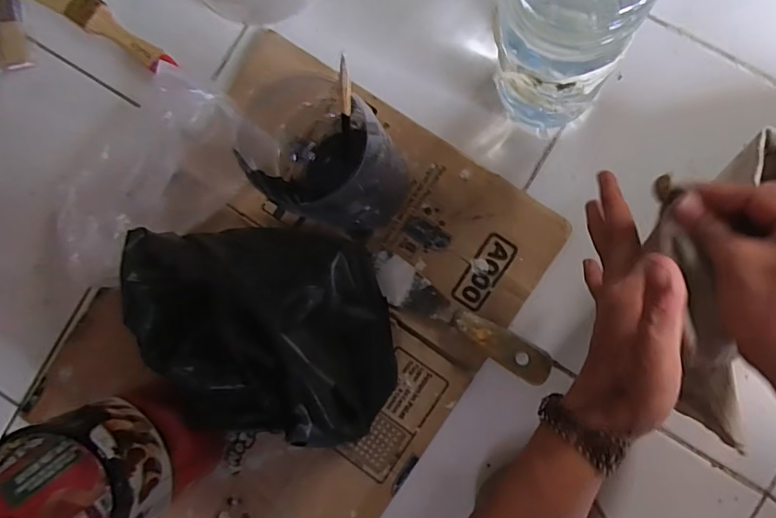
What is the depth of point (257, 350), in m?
0.337
